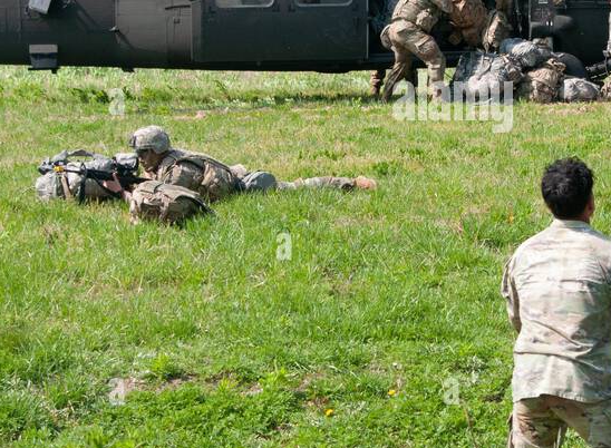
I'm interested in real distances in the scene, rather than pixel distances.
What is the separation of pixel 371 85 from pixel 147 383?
13646mm

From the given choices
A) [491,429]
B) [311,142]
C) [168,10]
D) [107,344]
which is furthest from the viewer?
[168,10]

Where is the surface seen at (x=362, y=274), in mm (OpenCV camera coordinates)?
(380, 335, 9507)

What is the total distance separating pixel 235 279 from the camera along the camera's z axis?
942 cm

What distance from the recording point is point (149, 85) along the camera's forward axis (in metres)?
21.9

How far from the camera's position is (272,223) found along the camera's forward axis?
34.7 ft

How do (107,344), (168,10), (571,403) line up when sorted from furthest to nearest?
1. (168,10)
2. (107,344)
3. (571,403)

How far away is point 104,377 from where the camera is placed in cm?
793

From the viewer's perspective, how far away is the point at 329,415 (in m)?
7.31

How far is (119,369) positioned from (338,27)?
409 inches

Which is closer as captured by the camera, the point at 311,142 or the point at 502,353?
the point at 502,353

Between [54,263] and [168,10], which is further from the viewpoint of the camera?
[168,10]

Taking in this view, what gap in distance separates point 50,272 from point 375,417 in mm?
3218

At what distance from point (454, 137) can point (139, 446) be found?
7877 mm

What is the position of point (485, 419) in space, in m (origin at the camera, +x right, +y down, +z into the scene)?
(0.90, 0.98, 7.16)

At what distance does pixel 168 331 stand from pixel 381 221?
272 cm

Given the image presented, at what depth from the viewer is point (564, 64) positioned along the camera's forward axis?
57.3 ft

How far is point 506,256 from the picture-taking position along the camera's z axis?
32.0 feet

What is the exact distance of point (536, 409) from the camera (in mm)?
5723

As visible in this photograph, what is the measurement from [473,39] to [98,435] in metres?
12.2

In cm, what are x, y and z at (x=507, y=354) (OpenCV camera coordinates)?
(112, 73, 793)

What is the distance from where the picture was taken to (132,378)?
313 inches
